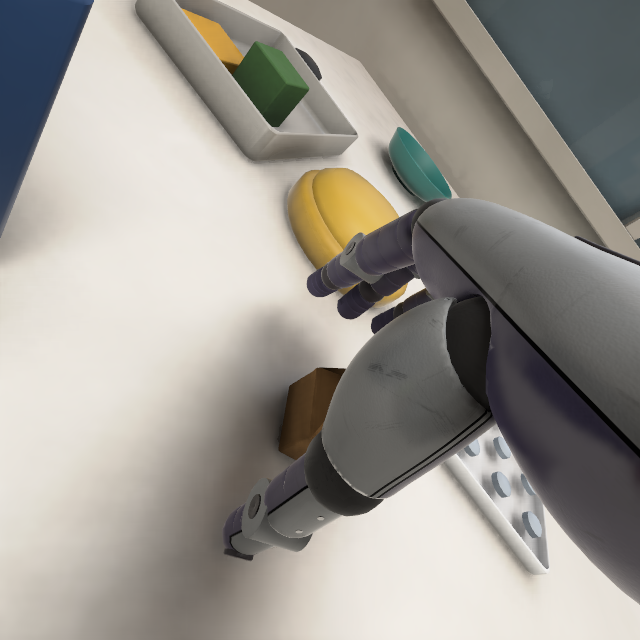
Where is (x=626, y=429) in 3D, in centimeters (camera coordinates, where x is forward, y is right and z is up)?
(4.9, 3.8, -1.4)

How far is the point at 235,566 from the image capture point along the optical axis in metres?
0.16

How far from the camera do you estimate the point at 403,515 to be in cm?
24.7

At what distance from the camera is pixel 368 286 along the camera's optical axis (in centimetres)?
21.1

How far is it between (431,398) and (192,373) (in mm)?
140

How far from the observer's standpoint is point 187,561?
0.485ft

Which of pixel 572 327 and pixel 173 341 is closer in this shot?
pixel 572 327

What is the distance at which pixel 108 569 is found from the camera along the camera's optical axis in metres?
0.13

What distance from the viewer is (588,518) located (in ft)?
0.18

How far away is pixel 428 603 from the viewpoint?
224 millimetres

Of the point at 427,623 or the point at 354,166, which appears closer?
the point at 427,623

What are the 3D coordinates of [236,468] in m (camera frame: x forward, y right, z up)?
(0.182, -0.039, -0.069)

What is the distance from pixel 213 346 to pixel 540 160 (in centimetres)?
110.8

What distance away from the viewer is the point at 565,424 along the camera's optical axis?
0.06m

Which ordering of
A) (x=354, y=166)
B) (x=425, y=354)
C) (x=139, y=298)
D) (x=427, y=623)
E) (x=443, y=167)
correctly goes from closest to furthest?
(x=425, y=354)
(x=139, y=298)
(x=427, y=623)
(x=354, y=166)
(x=443, y=167)

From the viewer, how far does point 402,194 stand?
0.64 meters

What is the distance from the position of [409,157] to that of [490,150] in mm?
580

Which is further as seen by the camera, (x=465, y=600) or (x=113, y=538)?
(x=465, y=600)

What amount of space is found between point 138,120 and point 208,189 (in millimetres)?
60

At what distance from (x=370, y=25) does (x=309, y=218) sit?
40.84 inches

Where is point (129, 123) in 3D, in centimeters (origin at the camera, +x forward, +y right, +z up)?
(25.1, -12.1, 12.5)

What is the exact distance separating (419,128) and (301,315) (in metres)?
1.02

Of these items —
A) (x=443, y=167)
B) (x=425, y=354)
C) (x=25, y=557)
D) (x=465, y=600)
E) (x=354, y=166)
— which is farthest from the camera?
(x=443, y=167)
